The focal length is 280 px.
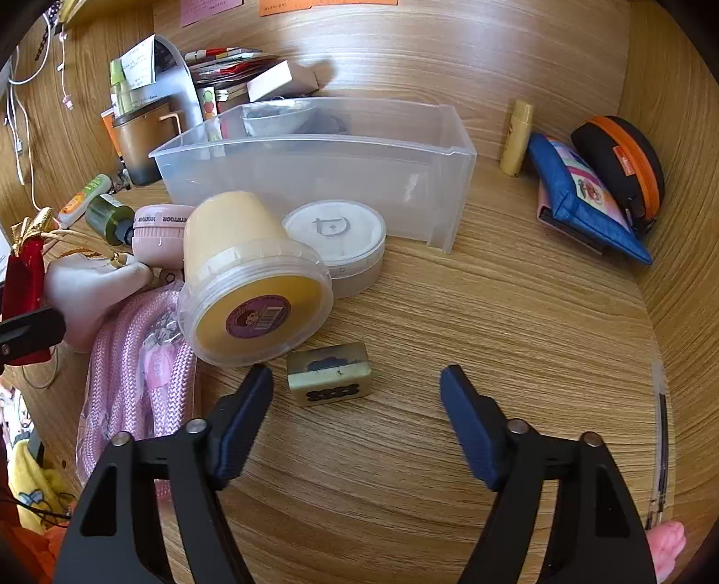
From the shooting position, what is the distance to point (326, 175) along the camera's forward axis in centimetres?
17.3

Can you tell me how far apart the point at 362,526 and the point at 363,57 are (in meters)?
0.462

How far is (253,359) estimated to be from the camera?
126 mm

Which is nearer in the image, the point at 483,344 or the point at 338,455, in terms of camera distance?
the point at 338,455

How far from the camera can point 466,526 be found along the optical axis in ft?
0.271

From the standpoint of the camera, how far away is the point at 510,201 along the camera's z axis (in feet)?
0.853

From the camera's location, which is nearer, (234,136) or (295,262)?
(295,262)

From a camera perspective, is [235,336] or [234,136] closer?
[235,336]

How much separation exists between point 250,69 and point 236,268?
1.205 ft

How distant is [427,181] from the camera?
0.527ft

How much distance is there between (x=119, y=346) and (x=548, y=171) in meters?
0.355

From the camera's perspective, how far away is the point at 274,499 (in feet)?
0.301

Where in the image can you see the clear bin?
(313, 168)

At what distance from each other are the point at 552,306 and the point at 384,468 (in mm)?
154

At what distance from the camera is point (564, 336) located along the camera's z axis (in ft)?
0.487

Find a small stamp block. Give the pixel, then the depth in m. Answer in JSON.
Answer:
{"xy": [328, 378], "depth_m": 0.108}

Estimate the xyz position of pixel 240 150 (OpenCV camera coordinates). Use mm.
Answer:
(-82, -99, 167)

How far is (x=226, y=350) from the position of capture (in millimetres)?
108

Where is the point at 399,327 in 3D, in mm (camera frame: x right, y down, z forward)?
(22, 19, 154)
